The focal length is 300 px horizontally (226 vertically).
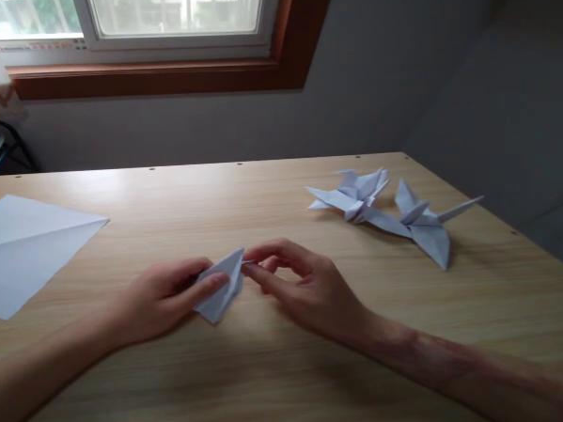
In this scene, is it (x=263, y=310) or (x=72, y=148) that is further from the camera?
(x=72, y=148)

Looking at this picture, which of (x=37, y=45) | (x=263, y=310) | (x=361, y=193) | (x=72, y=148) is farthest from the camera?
(x=72, y=148)

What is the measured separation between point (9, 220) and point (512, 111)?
175.0 cm

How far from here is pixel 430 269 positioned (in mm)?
466

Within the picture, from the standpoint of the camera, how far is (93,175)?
1.621ft

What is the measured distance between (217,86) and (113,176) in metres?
0.663

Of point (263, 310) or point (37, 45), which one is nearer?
point (263, 310)

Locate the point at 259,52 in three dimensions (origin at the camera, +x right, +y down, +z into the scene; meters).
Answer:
(-0.066, -0.710, 0.980)

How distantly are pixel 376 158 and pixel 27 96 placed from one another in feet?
3.404

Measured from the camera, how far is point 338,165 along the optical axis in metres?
0.657

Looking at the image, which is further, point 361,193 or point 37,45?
point 37,45

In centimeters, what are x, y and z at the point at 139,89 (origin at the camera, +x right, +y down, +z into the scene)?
(-46.0, -54.1, 88.6)

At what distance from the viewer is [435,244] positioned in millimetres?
491

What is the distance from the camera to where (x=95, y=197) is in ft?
1.478

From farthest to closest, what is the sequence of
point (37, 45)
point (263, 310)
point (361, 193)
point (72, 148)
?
point (72, 148) → point (37, 45) → point (361, 193) → point (263, 310)

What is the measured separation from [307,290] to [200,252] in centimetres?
16.1

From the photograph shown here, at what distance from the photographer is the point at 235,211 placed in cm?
48.5

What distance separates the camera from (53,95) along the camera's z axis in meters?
0.771

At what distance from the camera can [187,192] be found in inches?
19.76

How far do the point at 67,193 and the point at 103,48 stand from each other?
703 mm

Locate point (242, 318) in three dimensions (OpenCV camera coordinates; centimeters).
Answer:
(-4.6, 16.2, 35.7)

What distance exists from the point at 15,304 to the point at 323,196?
47.4cm

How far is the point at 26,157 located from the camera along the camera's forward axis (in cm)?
85.0
